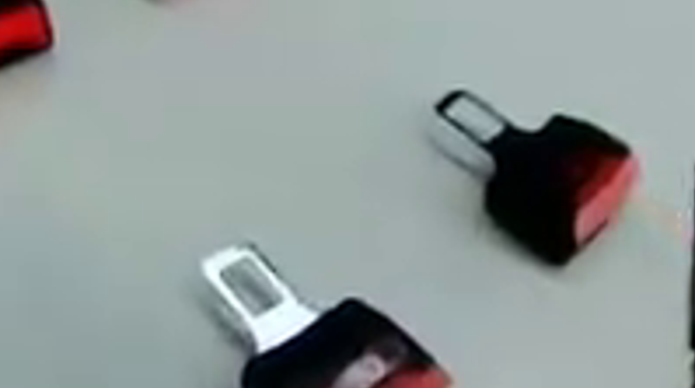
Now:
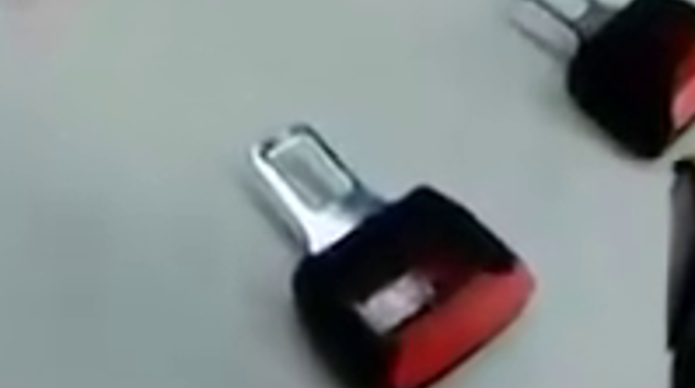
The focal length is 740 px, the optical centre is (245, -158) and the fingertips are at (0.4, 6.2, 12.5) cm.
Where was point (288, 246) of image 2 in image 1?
[236, 348]
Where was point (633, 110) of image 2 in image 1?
[541, 228]
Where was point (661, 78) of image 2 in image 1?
[567, 198]
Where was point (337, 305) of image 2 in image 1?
out of view
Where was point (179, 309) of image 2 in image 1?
out of view
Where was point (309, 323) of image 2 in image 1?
out of view
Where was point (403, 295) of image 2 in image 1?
out of view
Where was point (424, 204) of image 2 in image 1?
[352, 313]
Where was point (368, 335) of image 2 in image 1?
out of view
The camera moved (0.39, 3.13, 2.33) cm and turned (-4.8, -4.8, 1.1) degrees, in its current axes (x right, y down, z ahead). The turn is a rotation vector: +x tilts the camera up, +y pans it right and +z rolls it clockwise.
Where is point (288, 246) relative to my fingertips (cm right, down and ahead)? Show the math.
Match in image 1: (236, 348)
Lens distortion: too large to triangulate
Estimated depth ≈ 19.2 cm
Right of the camera ≈ 1.2 cm
Down from the camera ≈ 11.7 cm
From the fingertips = (right, down, depth) - fingertips = (1.2, 11.7, 19.2) - (0.4, 6.2, 12.5) = (0.8, 5.5, 6.7) cm
Would closing now pinch that exact spot? no
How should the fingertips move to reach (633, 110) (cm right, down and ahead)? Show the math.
Match in image 1: (541, 228)
Lens distortion: too large to triangulate
Estimated depth ≈ 19.9 cm
Right of the camera ≈ 12.2 cm
Down from the camera ≈ 8.4 cm
From the fingertips = (right, down, depth) - fingertips = (12.2, 8.4, 19.9) - (0.4, 6.2, 12.5) = (11.8, 2.2, 7.4) cm
Would closing now pinch that exact spot? no
